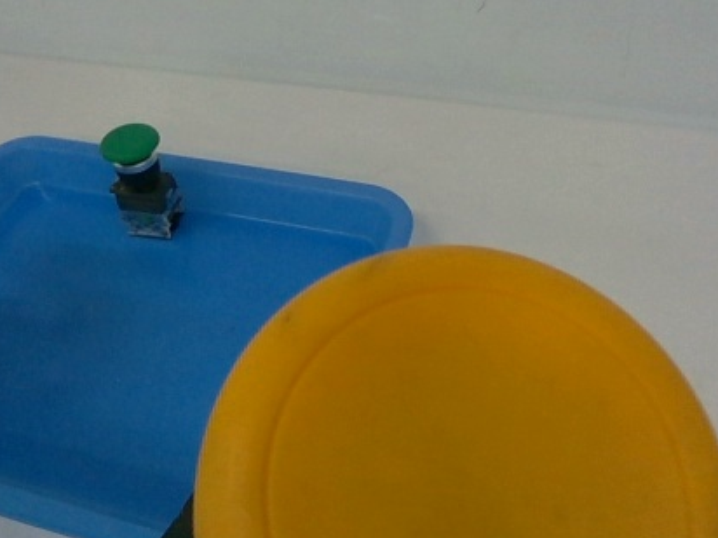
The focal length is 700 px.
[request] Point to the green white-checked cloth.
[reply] I can't see the green white-checked cloth here.
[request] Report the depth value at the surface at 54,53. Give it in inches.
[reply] Roughly 26.8 inches.
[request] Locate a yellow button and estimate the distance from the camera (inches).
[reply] 469,455, 2.6 inches
